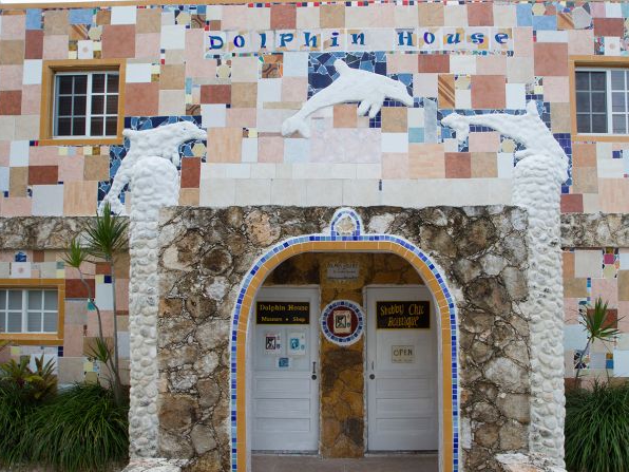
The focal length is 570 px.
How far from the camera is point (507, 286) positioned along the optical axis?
596 centimetres

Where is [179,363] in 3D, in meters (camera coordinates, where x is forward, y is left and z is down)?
(6.14, 1.43, 1.36)

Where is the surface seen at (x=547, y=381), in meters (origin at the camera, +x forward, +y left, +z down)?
(5.84, -2.45, 1.53)

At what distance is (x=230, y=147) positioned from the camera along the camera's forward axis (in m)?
7.02

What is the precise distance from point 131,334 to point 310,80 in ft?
11.9

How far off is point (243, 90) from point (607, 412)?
225 inches

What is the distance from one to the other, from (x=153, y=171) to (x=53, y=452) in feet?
10.9

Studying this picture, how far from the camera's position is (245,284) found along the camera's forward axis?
614 centimetres

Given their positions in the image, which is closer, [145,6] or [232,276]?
[232,276]

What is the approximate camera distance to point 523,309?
594 cm

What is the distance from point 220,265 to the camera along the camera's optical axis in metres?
6.18

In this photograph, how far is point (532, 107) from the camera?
6850mm

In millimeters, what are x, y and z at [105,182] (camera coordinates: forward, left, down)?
(7312, 2626, -677)

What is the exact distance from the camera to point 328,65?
23.1ft

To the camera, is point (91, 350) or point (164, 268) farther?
point (91, 350)

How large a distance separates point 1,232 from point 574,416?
7.35 m

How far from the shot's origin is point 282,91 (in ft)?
23.1

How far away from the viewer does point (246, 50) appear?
7148mm

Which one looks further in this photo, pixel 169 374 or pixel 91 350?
pixel 91 350

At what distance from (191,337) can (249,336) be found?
0.62 m

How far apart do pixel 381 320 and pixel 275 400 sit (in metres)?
1.79
